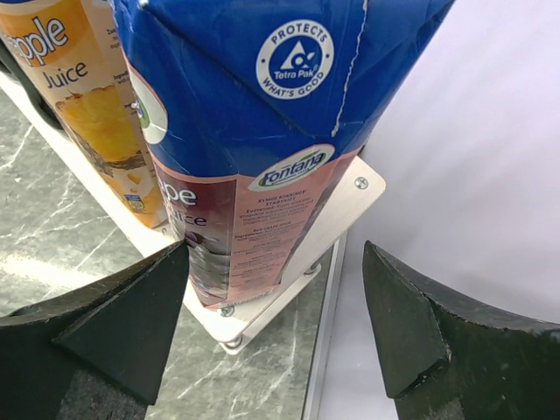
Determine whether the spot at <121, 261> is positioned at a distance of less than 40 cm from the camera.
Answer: no
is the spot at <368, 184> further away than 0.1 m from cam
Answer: yes
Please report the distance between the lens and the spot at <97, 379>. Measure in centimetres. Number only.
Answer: 8.0
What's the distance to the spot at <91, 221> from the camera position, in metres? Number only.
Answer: 0.619
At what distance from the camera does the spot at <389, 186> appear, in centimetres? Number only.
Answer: 51.2
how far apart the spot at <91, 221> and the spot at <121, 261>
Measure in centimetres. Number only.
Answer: 9.7
